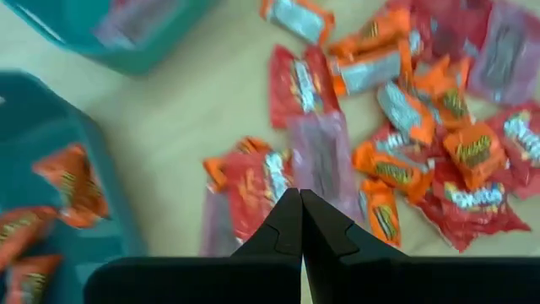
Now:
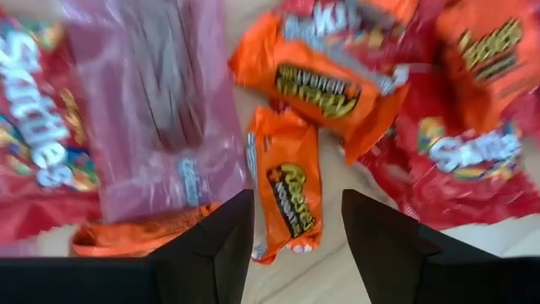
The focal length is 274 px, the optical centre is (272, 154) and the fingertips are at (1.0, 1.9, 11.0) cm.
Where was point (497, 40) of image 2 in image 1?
[477, 146]
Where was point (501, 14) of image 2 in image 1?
[476, 134]
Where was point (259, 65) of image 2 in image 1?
[367, 163]
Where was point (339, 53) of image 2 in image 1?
[401, 156]
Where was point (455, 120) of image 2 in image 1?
[462, 183]
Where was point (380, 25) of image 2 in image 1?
[418, 142]
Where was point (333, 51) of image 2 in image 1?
[398, 155]
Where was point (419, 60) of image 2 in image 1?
[439, 156]
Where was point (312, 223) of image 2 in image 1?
[396, 234]
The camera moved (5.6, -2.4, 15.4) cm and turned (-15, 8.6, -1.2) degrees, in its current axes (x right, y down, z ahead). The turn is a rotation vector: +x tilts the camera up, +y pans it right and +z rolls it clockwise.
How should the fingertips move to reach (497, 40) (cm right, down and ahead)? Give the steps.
Same point in image 1: (477, 146)
Lens distortion: small
With the camera's turn undone = (477, 146) rotated by (15, -8.6, 1.2) degrees = (426, 80)
Shift in x = 426 − 497 = -71 px
Pixels from centre = 426 − 272 = 154 px
Depth = (focal length × move right − pixels from centre × move ahead) ÷ shift = (274 × 5.6 − 154 × 15.4) ÷ (-71) = (1534.4 − 2371.6) ÷ (-71) = -837.2 ÷ (-71) = 11.8 cm
Right of the camera = (x − centre x) × depth ÷ focal length = (497 − 272) × 11.8 ÷ 274 = 9.7 cm
Down from the camera = (y − centre y) × depth ÷ focal length = (40 − 154) × 11.8 ÷ 274 = -4.9 cm
From the fingertips = (right, down, depth) − fingertips = (9.7, -4.9, 11.8) − (1.0, 1.9, 11.0) = (8.7, -6.8, 0.8) cm
Between the fingers? no
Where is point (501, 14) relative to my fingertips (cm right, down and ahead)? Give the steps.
Same point in image 1: (476, 134)
Lens distortion: small
With the camera's turn undone = (476, 134) rotated by (15, -8.6, 1.2) degrees = (427, 68)
Shift in x = 427 − 501 = -74 px
Pixels from centre = 427 − 272 = 155 px
Depth = (focal length × move right − pixels from centre × move ahead) ÷ shift = (274 × 5.6 − 155 × 15.4) ÷ (-74) = (1534.4 − 2387) ÷ (-74) = -852.6 ÷ (-74) = 11.5 cm
Right of the camera = (x − centre x) × depth ÷ focal length = (501 − 272) × 11.5 ÷ 274 = 9.6 cm
Down from the camera = (y − centre y) × depth ÷ focal length = (14 − 154) × 11.5 ÷ 274 = -5.9 cm
From the fingertips = (right, down, depth) − fingertips = (9.6, -5.9, 11.5) − (1.0, 1.9, 11.0) = (8.6, -7.8, 0.5) cm
Between the fingers? no
